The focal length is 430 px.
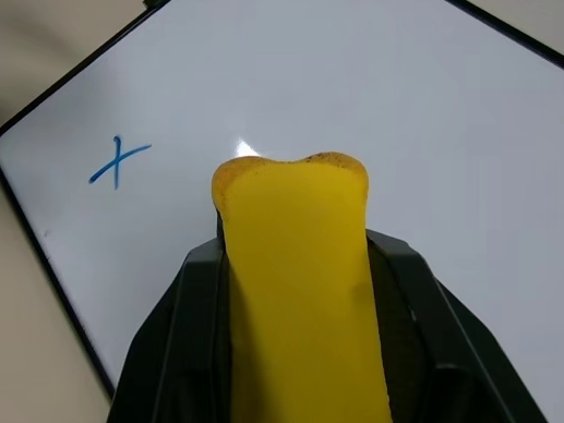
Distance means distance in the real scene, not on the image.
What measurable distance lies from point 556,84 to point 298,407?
157 mm

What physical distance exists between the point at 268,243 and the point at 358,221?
0.066 feet

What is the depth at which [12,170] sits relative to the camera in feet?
0.63

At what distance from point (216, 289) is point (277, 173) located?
0.03 meters

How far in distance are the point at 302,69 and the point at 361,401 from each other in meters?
0.14

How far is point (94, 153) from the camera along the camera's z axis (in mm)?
187

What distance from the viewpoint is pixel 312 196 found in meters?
0.09

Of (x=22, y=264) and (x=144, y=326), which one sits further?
(x=22, y=264)

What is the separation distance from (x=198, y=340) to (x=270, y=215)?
0.112 feet

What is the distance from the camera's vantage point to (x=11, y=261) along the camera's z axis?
0.564ft

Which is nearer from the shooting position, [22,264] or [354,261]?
[354,261]

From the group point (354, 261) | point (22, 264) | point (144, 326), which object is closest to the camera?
point (144, 326)

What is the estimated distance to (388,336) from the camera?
0.08 m

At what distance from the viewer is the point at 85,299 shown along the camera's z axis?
0.539 feet

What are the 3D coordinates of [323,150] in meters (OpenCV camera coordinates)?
(0.016, -0.024, 0.171)

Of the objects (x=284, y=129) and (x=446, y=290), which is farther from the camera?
(x=284, y=129)

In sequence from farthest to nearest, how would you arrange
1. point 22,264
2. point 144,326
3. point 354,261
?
1. point 22,264
2. point 354,261
3. point 144,326

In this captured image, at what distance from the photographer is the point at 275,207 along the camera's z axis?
0.302ft

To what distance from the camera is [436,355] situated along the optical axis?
64 mm

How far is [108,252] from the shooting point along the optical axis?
17.0 cm

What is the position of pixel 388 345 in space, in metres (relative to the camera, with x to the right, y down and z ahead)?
(0.019, 0.024, 0.080)

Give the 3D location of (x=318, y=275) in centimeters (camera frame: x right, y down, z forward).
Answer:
(0.7, 1.3, 8.6)
